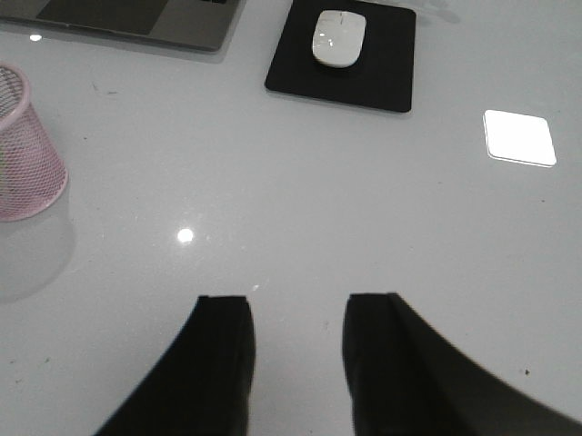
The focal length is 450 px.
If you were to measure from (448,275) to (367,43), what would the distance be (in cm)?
32.3

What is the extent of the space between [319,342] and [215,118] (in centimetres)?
25.5

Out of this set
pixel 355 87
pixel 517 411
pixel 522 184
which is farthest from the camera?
pixel 355 87

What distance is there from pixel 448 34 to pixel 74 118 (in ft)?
1.525

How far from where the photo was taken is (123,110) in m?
0.466

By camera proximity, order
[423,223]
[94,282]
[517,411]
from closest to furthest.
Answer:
[517,411], [94,282], [423,223]

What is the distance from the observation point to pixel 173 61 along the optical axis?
1.701 ft

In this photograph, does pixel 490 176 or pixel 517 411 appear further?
pixel 490 176

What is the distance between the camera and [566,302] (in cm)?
36.7

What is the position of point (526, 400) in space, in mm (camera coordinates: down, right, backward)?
(30, 37, -71)

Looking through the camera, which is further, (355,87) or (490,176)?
(355,87)

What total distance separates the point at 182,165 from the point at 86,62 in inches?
7.60

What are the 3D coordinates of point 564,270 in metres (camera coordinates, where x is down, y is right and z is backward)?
(0.053, 0.236, -0.385)

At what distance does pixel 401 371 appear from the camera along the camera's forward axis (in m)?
0.085

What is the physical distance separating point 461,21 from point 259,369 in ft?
1.743

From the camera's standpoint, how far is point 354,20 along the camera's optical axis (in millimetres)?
549

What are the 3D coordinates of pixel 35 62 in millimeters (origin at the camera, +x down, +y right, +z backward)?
(-161, -279, -500)

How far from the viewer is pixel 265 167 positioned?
432mm

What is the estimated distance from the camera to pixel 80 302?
13.44 inches

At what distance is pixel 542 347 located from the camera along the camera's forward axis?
343 mm

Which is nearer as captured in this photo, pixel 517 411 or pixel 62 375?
pixel 517 411

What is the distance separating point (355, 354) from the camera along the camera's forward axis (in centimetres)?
9.5

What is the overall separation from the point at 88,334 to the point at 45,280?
0.060 meters
